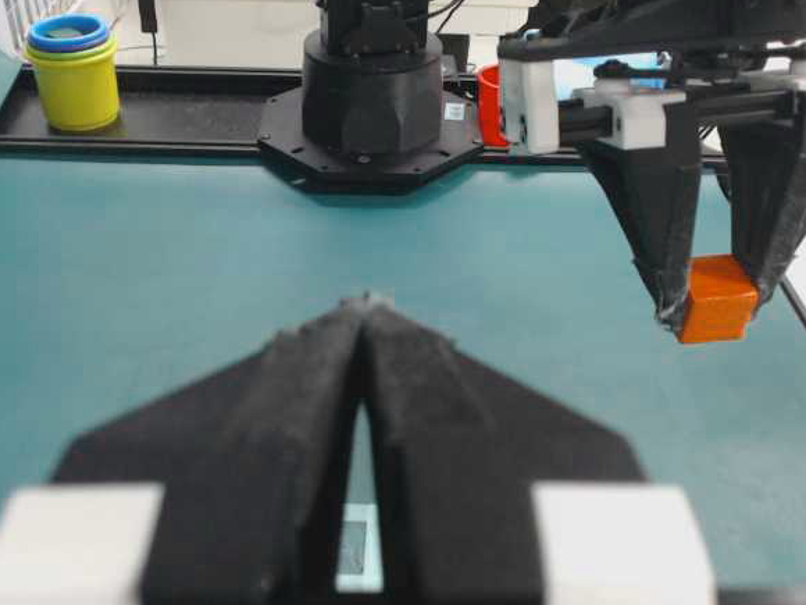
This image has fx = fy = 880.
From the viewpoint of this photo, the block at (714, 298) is 317 mm away.
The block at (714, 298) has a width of 26 mm.
